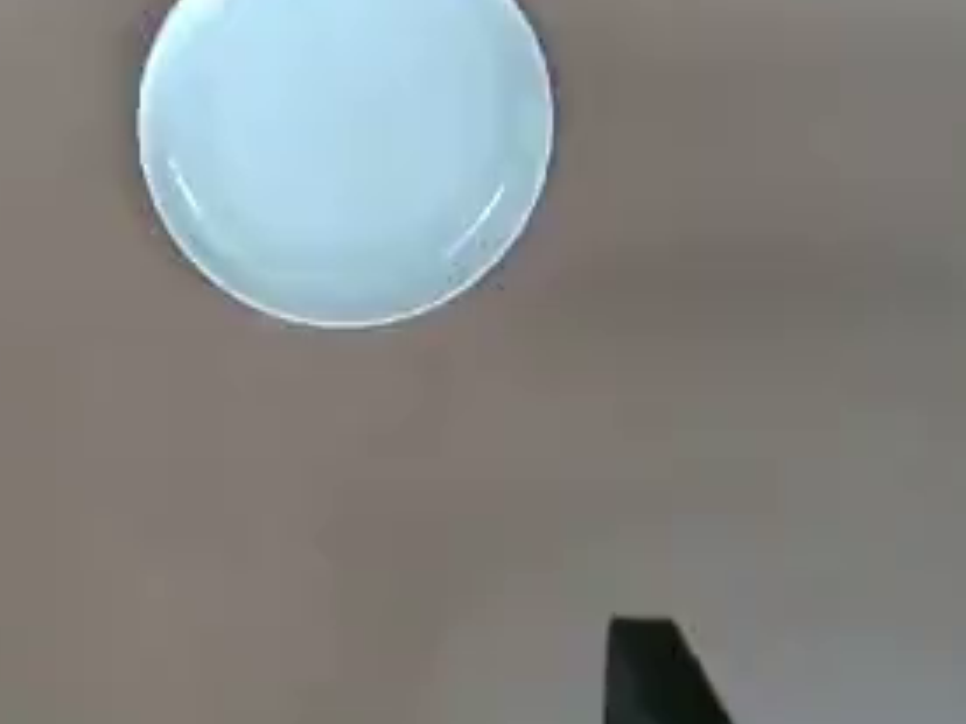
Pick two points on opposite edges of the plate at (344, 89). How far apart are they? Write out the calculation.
Actual span ~ 18.4 cm
Opposite edges: (138, 122), (551, 122)
Span in pixels = 551 - 138 = 413 px
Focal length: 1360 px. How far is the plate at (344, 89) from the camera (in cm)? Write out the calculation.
Distance from the camera = focal length * actual span / span in pixels = 1360 * 18.4 / 413 = 60.6 cm
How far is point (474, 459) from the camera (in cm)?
65.7
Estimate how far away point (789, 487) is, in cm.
66.1
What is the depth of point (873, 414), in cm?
65.3
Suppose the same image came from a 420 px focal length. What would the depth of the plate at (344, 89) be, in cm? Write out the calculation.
Distance from the camera = focal length * actual span / span in pixels = 420 * 18.4 / 413 = 18.7 cm
